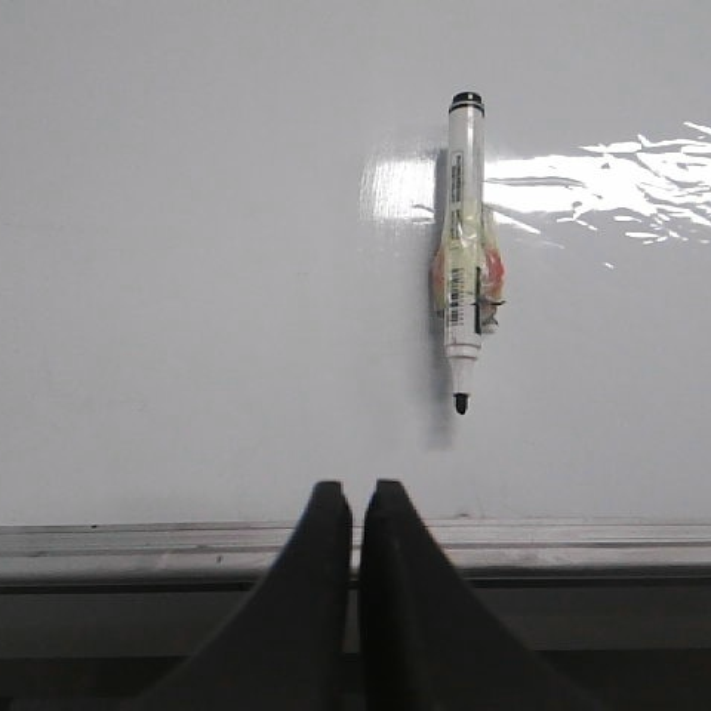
Prompt: What is the lateral distance, with direction, from the gripper tips to the marker?
(A) right 1.8in
(B) left 1.8in
Response: A

Prompt: how far forward must the claw go to be level with the marker
(A) 7.5in
(B) 25.3in
(C) 13.8in
Response: A

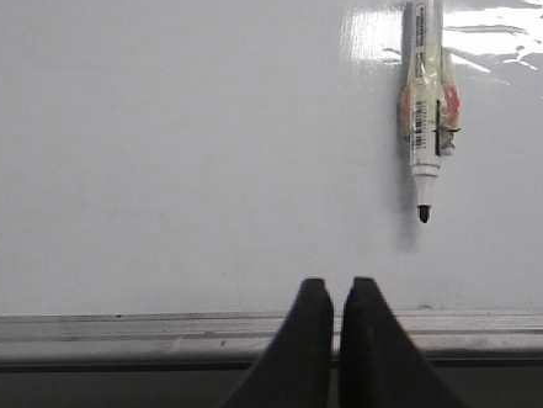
Prompt: What is the lateral distance, with direction, from the gripper tips to the marker?
(A) right 1.8in
(B) left 1.8in
Response: A

Prompt: how far forward must the claw go to be level with the marker
(A) 3.4in
(B) 0.8in
(C) 7.2in
(D) 1.6in
Response: C

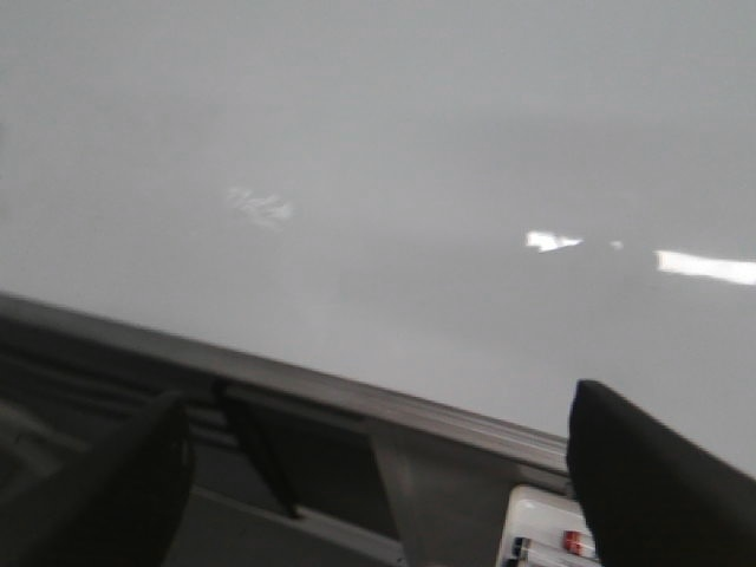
Prompt: What is the lateral distance, with direction, from the gripper tips to the marker seen at x=523, y=543?
(A) left 4.0in
(B) right 4.0in
Response: B

Prompt: how far forward must the claw go to be level with the marker seen at x=523, y=543
(A) 13.8in
(B) 8.6in
Response: B

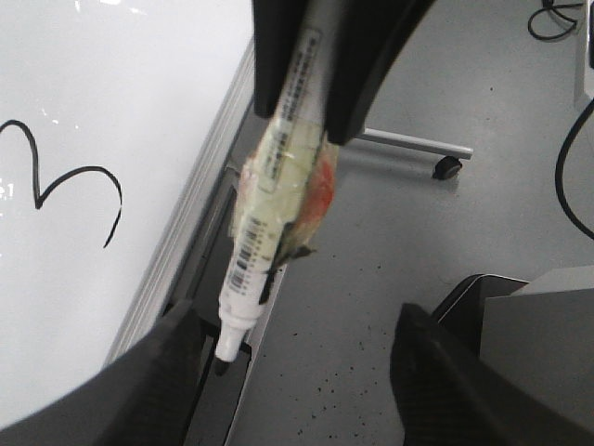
Prompt: What is the lateral distance, with direction, from the gripper tips to the marker, in inches?
Response: left 0.2in

Prompt: how far forward must the claw go to be level with the marker
(A) 0.8in
(B) 4.0in
(C) 1.8in
(D) 0.4in
Response: A

